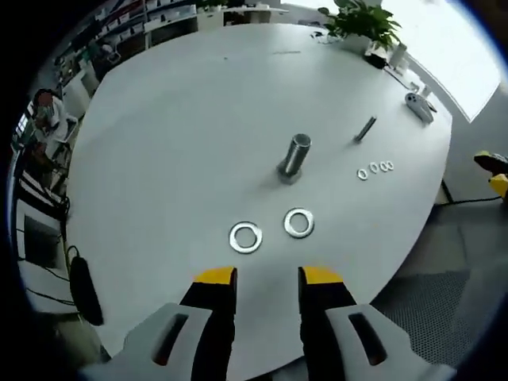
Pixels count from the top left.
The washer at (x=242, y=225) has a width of 3.6cm.
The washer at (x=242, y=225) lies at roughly 18.3cm from the camera.
